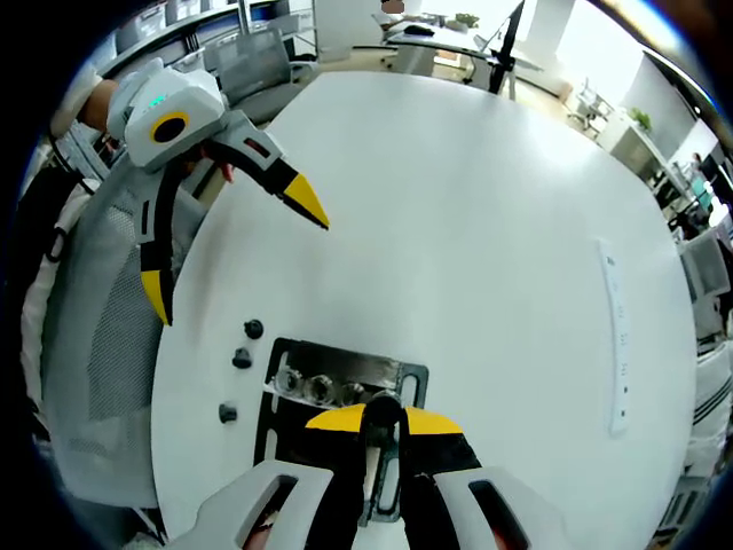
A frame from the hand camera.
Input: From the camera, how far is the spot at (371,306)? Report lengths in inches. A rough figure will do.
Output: 9 inches
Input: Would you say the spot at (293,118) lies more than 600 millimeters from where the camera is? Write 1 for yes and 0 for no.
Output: 0
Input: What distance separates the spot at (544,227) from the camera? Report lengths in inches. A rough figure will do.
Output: 10 inches
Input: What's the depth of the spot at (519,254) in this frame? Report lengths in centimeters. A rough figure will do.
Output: 25 centimeters
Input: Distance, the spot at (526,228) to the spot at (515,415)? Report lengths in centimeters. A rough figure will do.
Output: 22 centimeters
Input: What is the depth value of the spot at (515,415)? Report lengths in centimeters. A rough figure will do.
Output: 19 centimeters
